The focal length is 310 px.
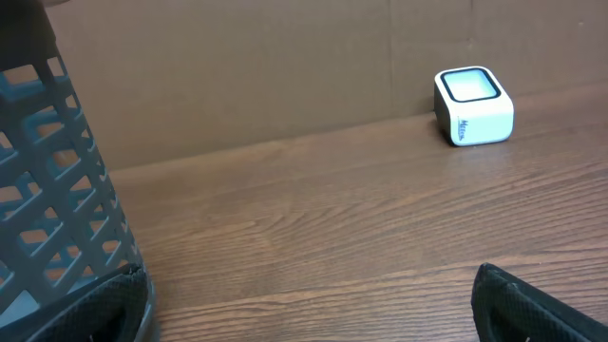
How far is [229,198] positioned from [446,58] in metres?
0.467

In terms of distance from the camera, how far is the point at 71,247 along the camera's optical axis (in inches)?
7.30

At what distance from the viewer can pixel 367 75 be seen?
0.587 m

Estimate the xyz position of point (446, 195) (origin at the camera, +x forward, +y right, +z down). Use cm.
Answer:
(38.8, 17.9, 2.9)

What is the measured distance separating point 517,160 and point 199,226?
451 mm

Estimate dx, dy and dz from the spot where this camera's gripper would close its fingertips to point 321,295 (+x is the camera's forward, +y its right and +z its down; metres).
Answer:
(0.197, 0.016, 0.084)

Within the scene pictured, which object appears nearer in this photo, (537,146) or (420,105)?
(537,146)

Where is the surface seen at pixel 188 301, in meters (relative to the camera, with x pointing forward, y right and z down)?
(0.314, -0.120, 0.132)

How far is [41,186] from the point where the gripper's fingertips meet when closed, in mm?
161

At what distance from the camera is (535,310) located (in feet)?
0.220

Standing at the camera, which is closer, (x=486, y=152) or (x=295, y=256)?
(x=295, y=256)

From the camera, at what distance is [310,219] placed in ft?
1.288

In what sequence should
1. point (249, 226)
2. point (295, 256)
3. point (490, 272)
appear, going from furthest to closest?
point (249, 226) > point (295, 256) > point (490, 272)

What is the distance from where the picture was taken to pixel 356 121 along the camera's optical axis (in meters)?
0.630

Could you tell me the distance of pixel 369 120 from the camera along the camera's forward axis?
0.630 m

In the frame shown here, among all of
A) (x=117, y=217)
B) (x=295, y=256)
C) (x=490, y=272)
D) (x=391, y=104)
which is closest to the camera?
(x=490, y=272)

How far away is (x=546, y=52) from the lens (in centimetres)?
57.2

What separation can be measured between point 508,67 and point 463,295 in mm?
646

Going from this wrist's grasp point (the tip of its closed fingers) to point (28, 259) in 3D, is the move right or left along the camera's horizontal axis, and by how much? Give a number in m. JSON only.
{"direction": "left", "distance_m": 0.139}

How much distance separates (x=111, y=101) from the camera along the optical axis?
1.978ft

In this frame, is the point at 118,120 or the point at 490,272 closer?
the point at 490,272

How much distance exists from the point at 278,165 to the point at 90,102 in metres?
0.404

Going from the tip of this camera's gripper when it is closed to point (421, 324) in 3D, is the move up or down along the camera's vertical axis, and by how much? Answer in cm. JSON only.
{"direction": "down", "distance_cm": 9.1}

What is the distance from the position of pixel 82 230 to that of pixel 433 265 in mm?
292

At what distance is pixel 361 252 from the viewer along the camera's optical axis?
0.331 meters

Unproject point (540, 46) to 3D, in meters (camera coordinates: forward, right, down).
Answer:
(0.567, 0.436, -0.235)

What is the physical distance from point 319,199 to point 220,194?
0.165 metres
